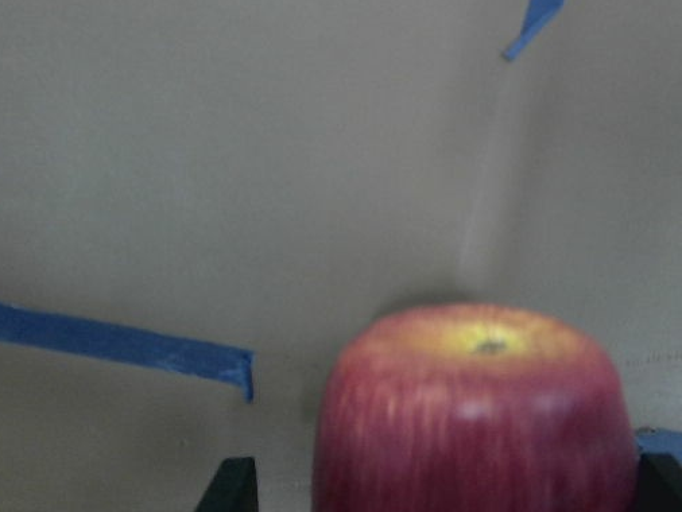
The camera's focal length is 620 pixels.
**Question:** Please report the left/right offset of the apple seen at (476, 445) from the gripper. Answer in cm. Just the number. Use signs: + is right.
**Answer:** 0.5

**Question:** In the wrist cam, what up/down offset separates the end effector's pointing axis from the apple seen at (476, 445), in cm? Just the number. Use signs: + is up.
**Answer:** 1.7

